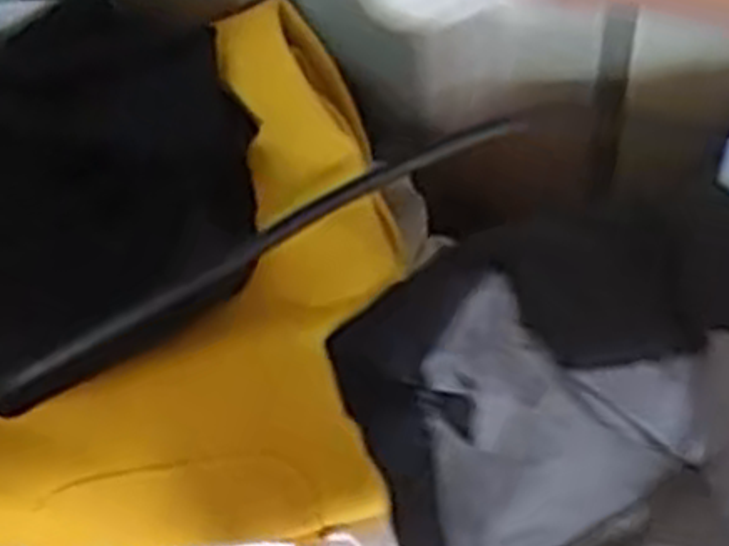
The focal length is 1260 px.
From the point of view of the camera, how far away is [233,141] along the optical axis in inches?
21.58

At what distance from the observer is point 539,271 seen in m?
0.479

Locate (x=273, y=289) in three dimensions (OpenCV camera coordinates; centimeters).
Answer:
(-3.8, 0.7, 52.3)

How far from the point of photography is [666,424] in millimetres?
436

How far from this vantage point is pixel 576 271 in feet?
1.550

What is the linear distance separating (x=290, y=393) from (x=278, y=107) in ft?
0.445

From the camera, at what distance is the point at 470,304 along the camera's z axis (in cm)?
45.3

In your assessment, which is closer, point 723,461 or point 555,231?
point 723,461

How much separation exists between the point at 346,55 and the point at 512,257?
0.163 metres

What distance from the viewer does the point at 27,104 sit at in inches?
22.73

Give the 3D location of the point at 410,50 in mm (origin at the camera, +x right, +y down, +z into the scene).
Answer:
(21, -101, 583)

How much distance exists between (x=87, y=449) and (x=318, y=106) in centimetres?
18.3

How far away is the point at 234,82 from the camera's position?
56.6 centimetres

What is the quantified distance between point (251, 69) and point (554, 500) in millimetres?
242

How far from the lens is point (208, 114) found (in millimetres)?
551

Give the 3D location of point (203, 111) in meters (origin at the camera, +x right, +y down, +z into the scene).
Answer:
(-0.071, -0.071, 0.552)

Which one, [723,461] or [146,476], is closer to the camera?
[723,461]

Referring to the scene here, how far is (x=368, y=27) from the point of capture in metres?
0.579

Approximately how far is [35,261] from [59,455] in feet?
0.304

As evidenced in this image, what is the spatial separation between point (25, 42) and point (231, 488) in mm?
241
